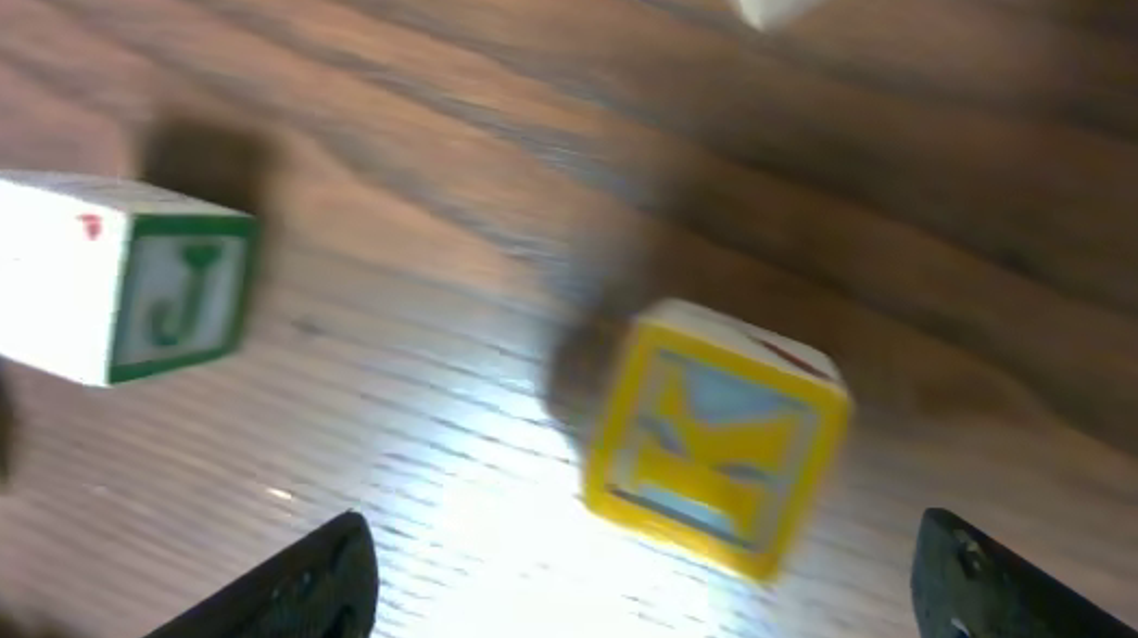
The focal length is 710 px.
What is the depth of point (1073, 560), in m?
0.116
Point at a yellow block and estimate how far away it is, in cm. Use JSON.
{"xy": [728, 406], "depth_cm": 9.7}
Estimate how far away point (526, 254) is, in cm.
12.7
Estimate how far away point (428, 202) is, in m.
0.130
